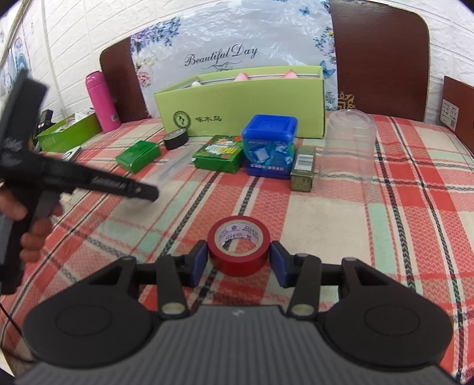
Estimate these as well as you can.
**Nearer to camera: the blue carton, or the red tape roll?**
the red tape roll

**Verify: width of the blue carton > 2.3 centimeters?**
yes

**Find the depth of the light green box near (213, 108). Give it in centimetres. Roughly is fine.**
32 centimeters

